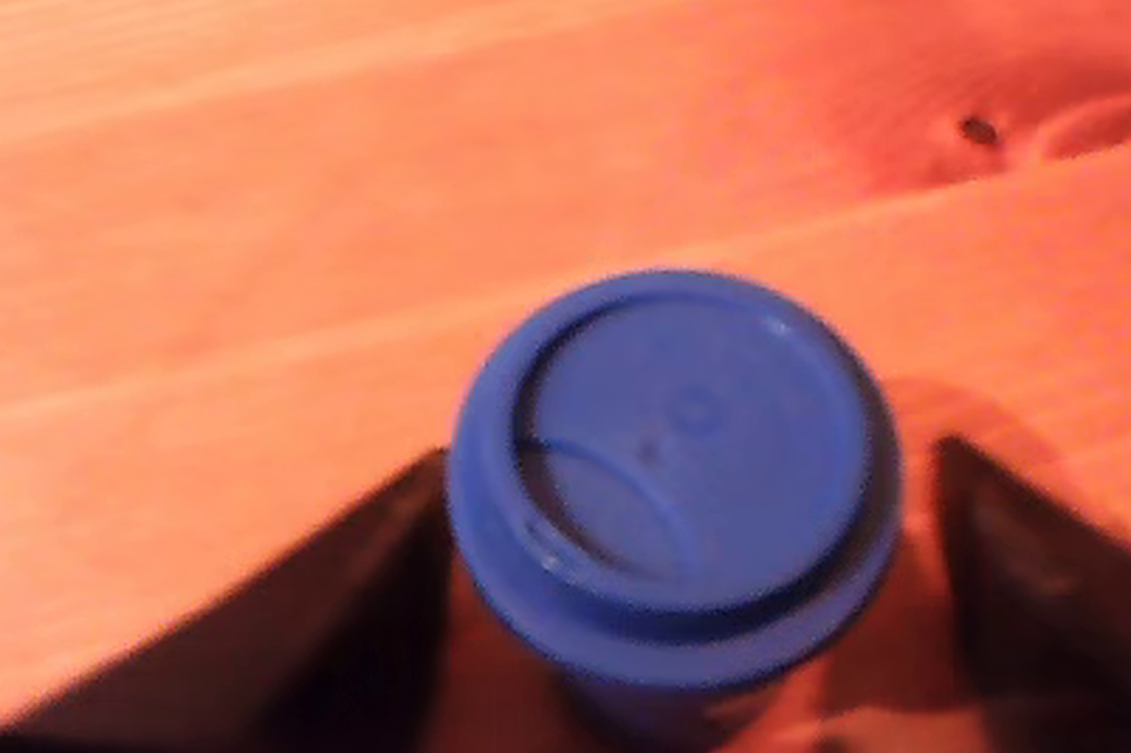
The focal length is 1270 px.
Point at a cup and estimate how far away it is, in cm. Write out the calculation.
Location: (678, 455)
Edge pixels: (520, 325), (828, 643)
Size in pixels = sqrt((828 - 520)^2 + (643 - 325)^2) = 443 px
True size ≈ 3.5 cm
Distance from the camera = focal length * true size / size in pixels = 1270 * 3.5 / 443 = 10.0 cm
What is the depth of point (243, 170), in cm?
17.2
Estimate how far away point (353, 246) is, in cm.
16.4
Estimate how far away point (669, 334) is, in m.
0.106
